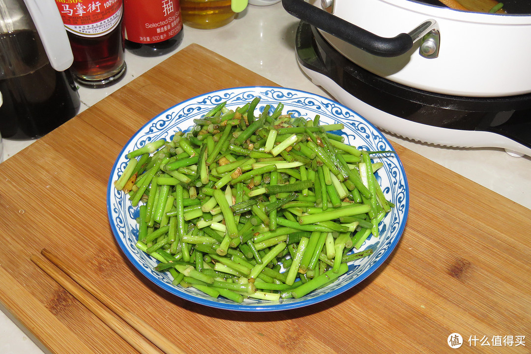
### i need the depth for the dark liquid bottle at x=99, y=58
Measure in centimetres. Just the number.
67.9

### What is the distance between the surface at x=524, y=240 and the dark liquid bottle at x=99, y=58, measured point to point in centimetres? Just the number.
46.9

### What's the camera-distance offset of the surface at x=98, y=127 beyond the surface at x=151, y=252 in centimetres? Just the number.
14.0

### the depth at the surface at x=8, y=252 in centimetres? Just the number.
54.4

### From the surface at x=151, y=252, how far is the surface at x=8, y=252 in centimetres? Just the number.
14.0

